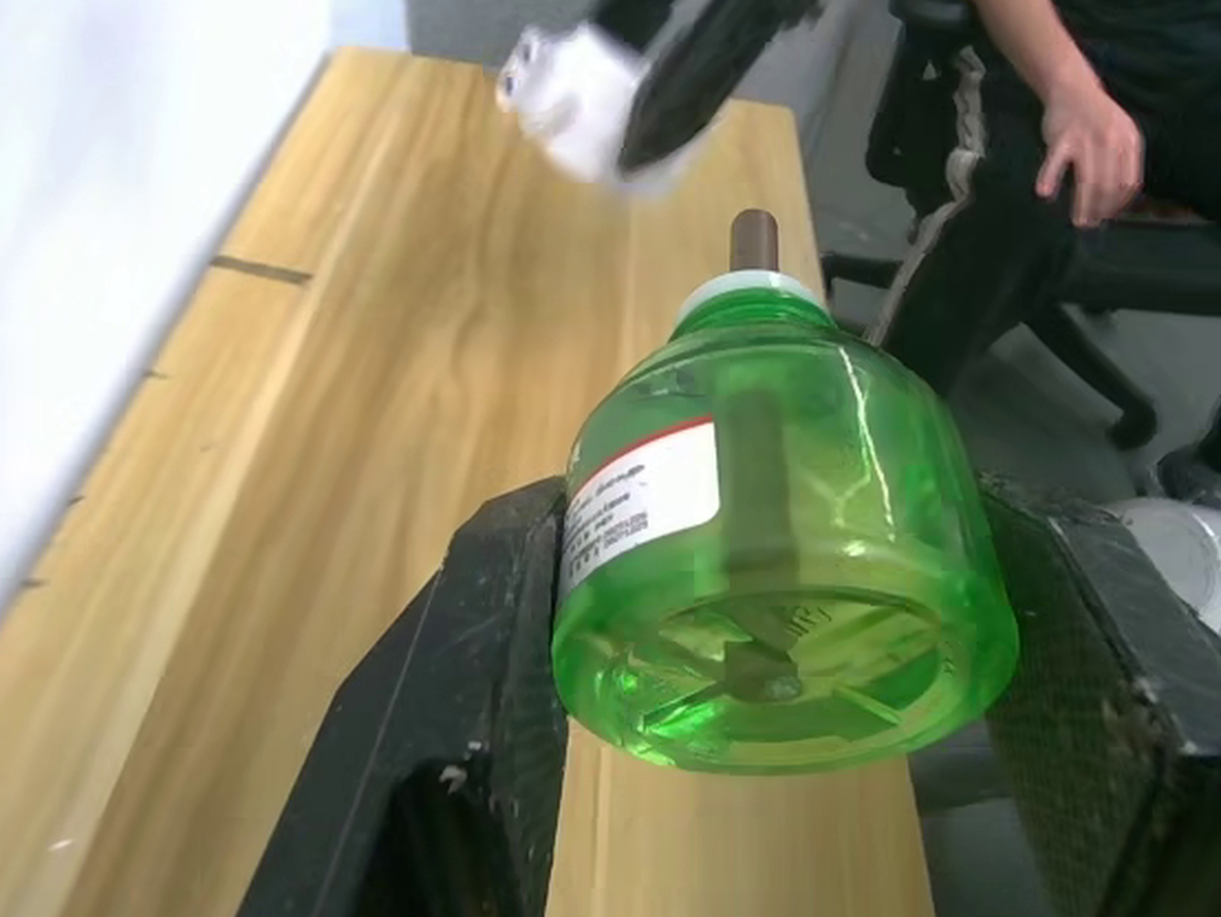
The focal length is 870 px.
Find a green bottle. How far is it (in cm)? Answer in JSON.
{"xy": [785, 605], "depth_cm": 7.0}
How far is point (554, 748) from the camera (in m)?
0.076
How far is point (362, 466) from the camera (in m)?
0.333
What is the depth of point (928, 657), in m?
0.076
